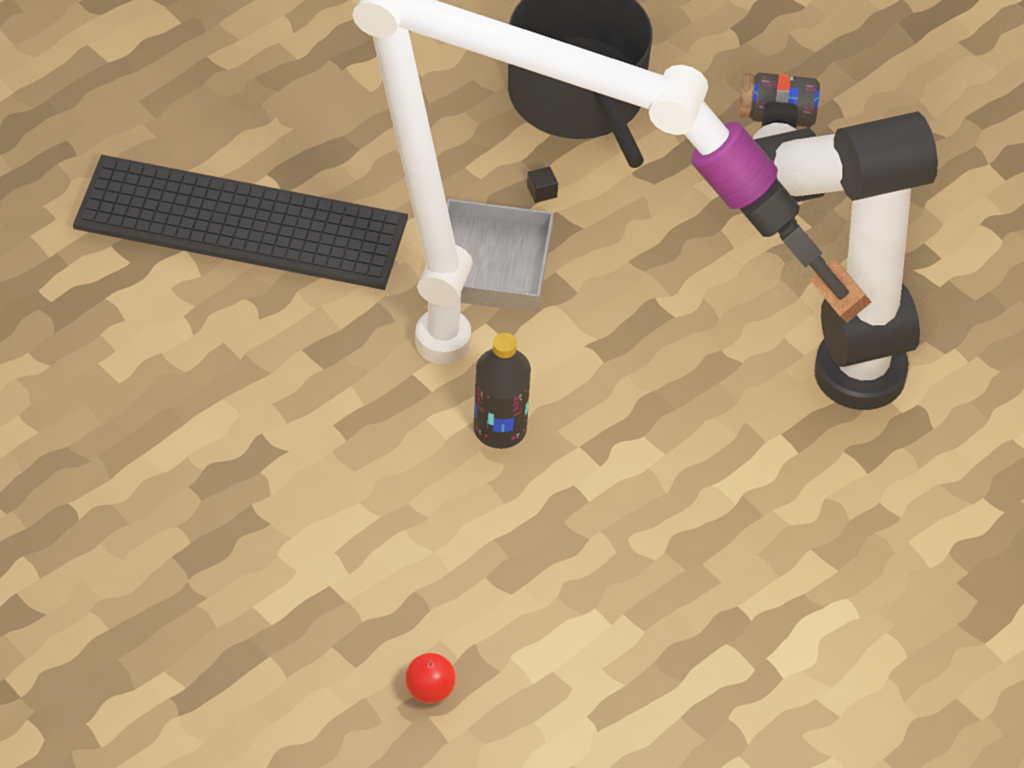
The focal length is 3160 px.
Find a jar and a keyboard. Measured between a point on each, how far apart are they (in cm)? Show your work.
Jar: pixel (767, 92), depth ≈ 420.9 cm
Keyboard: pixel (241, 222), depth ≈ 427.2 cm
Difference across the image ≈ 72.6 cm
Depth difference = 427.2 − 420.9 = 6.3 cm
Straight-line distance = √(difference across the image² + depth difference²) = √(72.6² + 6.3²) = 72.9 cm
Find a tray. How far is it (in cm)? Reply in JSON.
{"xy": [502, 253], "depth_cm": 427.4}
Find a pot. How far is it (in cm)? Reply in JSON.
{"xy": [569, 102], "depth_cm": 434.8}
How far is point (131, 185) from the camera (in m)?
4.305
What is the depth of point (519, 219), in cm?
429.6
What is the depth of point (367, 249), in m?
4.251
